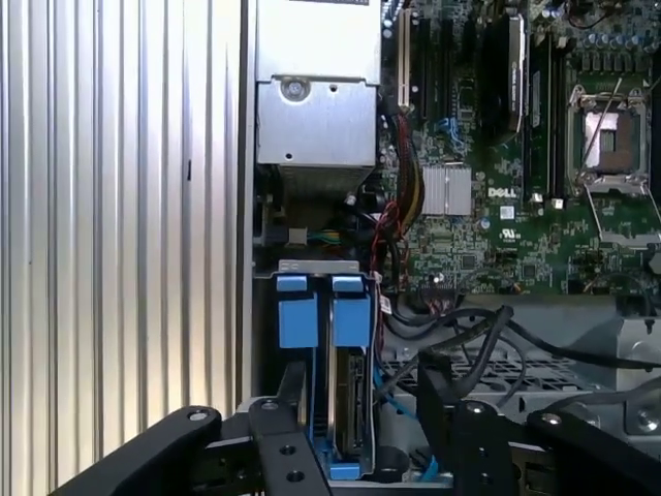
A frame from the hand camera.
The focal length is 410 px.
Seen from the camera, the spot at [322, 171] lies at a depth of 9.0in.
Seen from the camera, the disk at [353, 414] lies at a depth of 9.1in.
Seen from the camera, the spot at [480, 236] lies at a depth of 14.5in.
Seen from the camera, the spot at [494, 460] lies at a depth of 3.6in.
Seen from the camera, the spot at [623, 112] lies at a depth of 14.8in.
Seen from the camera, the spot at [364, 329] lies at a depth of 8.8in.
